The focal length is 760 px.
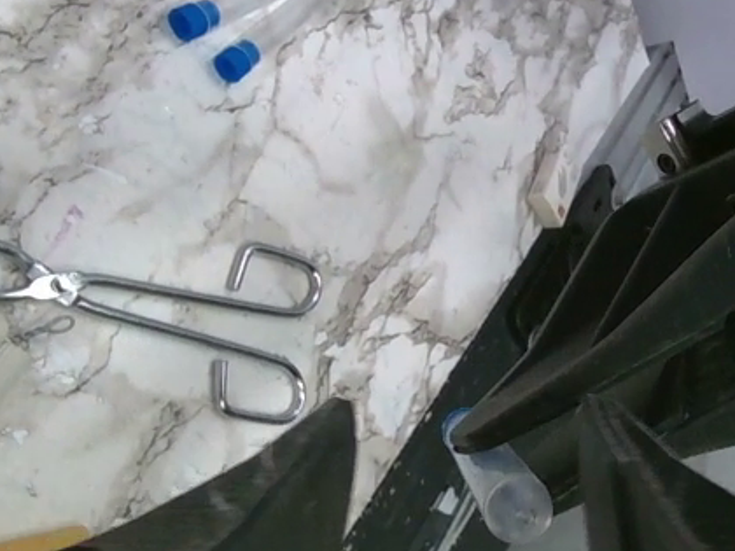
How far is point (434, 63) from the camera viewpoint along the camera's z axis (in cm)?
44.8

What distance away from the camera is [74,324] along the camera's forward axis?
0.281 metres

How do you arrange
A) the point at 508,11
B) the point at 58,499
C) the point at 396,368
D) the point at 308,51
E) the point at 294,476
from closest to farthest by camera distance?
the point at 294,476
the point at 58,499
the point at 308,51
the point at 396,368
the point at 508,11

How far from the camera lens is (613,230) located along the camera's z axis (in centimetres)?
18.7

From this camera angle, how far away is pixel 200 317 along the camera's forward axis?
321 millimetres

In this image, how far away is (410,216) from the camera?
1.391 feet

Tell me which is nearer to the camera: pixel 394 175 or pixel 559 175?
pixel 394 175

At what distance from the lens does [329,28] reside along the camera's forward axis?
386 millimetres

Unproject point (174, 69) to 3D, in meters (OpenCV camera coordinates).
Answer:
(-0.073, -0.080, 0.319)

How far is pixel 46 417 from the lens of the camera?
275 mm

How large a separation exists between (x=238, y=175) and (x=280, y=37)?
66 mm

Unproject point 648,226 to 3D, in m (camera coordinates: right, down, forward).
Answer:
(0.071, -0.013, 0.184)

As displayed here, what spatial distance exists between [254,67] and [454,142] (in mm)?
148

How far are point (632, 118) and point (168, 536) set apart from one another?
2.153ft

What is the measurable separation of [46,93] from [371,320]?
178 millimetres

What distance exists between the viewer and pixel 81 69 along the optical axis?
29.2 cm

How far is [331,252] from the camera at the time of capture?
1.235ft

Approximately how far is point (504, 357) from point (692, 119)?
0.316 metres

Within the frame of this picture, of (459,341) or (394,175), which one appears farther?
(459,341)

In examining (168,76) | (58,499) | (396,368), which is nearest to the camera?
(58,499)

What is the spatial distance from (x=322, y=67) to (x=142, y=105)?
0.102 meters

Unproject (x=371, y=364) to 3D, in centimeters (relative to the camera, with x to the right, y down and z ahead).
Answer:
(0.4, 4.6, 39.3)
